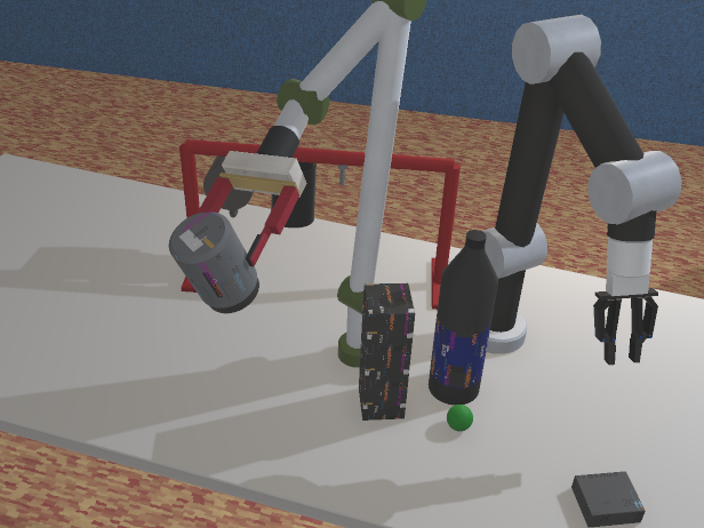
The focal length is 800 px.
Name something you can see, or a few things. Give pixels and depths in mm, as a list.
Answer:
- jar [215,262]: 974 mm
- bottle [463,324]: 1231 mm
- box [607,500]: 1145 mm

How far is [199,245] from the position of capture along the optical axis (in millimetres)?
975

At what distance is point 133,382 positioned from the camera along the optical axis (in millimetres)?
1355

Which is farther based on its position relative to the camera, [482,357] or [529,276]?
[529,276]

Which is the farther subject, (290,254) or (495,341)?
(290,254)

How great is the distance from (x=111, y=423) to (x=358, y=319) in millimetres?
425

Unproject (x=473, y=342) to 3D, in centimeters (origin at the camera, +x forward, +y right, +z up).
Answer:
(125.4, 19.1, -12.3)

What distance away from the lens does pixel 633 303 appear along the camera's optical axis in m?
1.162

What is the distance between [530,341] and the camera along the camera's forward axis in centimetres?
147.2

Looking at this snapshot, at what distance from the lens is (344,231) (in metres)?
1.751

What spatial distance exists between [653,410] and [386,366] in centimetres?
47.6

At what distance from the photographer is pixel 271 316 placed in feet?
4.948

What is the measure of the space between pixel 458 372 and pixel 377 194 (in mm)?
315

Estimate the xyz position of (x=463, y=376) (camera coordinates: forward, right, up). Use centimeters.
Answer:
(129.4, 18.1, -18.3)

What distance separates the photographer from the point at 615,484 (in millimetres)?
1169

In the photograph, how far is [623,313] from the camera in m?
1.548

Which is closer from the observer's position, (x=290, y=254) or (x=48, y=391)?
(x=48, y=391)

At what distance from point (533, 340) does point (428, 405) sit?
27.1 cm
